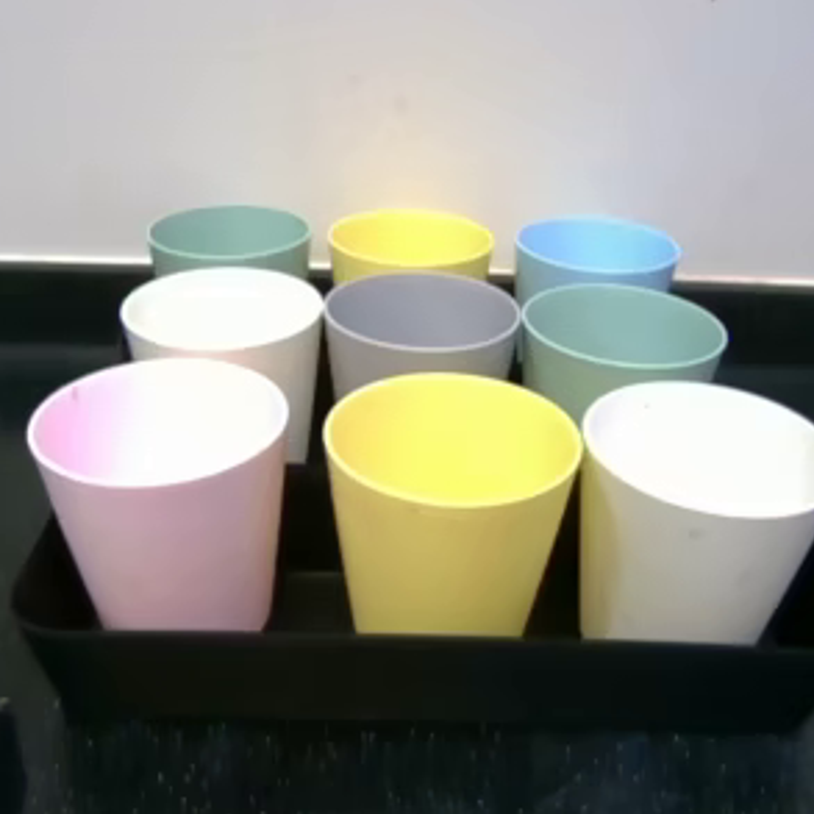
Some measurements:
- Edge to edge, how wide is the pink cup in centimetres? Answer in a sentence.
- Width-wise, the pink cup comes in at 6.6 cm.
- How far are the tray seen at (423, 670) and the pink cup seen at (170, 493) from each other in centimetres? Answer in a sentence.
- Going straight from the tray to the pink cup covers 8.9 cm.
